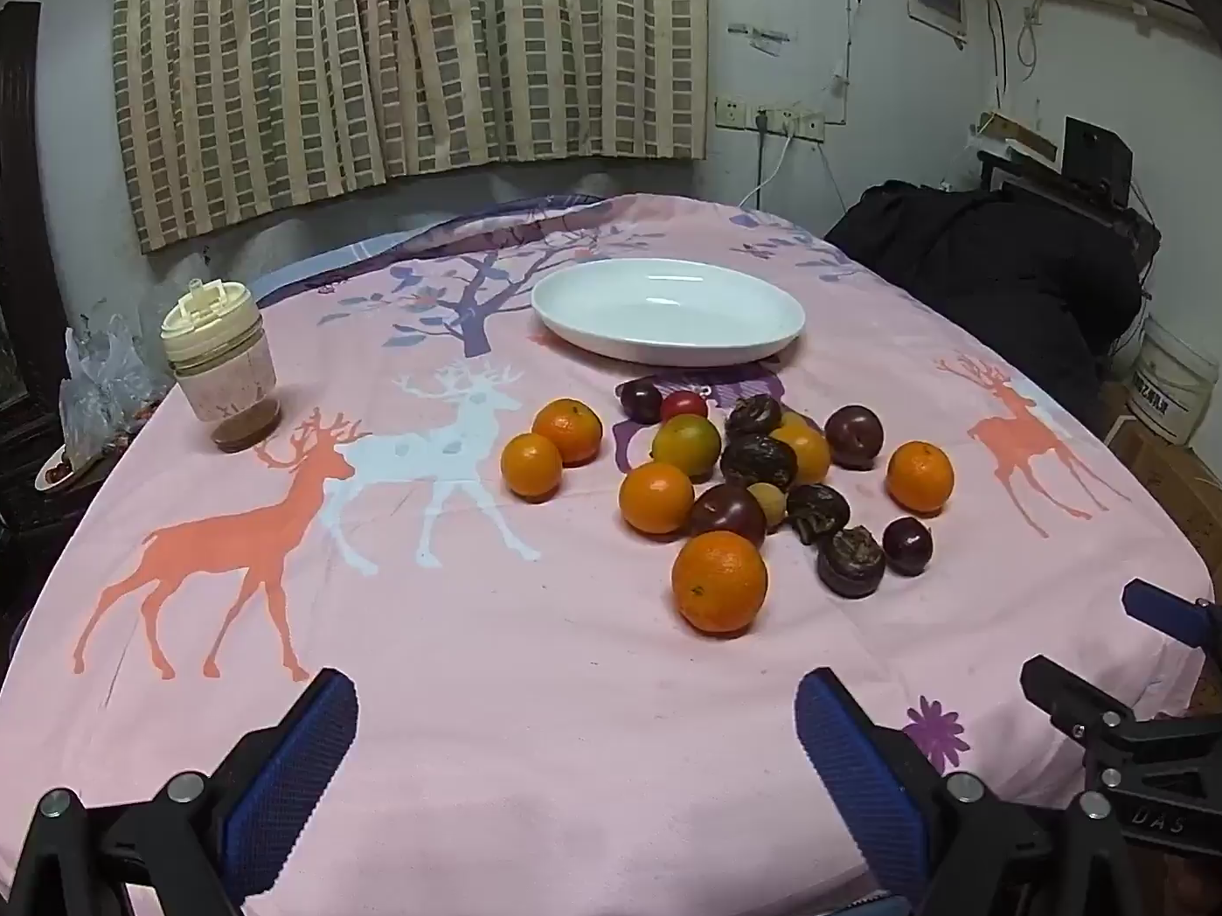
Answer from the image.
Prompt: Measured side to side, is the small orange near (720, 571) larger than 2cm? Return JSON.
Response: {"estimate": true}

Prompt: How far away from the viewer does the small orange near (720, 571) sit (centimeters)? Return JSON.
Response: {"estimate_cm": 21.1}

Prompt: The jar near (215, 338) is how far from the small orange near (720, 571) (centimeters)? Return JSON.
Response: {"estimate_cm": 35.3}

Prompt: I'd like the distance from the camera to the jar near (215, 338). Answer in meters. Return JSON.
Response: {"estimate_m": 0.297}

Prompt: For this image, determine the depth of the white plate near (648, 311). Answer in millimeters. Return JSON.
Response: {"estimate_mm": 492}

